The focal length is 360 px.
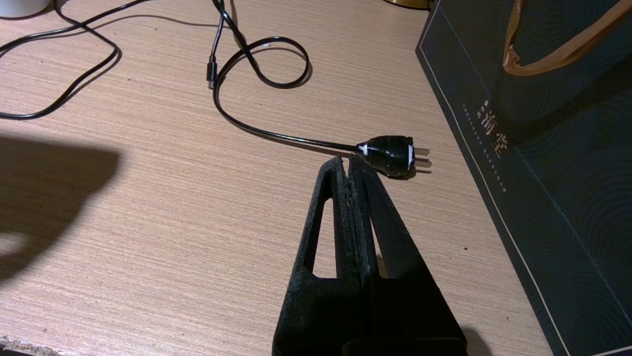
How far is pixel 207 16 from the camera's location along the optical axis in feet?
1.24

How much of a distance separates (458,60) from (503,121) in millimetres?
76

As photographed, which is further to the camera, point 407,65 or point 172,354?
point 407,65

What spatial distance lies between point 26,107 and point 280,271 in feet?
0.83

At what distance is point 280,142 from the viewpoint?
0.952 ft

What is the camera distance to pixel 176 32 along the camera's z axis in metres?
0.36

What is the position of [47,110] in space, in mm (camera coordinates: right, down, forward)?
(-223, -56, 293)

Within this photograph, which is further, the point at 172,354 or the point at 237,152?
the point at 237,152

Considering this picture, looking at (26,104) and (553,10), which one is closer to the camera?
(553,10)

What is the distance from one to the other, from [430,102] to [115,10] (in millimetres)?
341

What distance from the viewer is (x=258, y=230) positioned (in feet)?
0.81

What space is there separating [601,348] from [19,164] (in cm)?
39.5

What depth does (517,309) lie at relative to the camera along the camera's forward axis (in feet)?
0.76

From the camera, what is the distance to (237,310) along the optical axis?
0.21 metres

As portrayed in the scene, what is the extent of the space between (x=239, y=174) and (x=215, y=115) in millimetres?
65

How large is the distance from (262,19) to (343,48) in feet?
0.32

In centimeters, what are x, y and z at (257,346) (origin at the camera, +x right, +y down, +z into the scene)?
(-3.4, 9.8, 20.4)

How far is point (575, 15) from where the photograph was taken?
0.19 m

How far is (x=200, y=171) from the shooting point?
268 millimetres

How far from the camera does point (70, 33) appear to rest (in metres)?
0.35

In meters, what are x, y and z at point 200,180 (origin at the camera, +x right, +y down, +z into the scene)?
(-0.086, 0.002, 0.264)
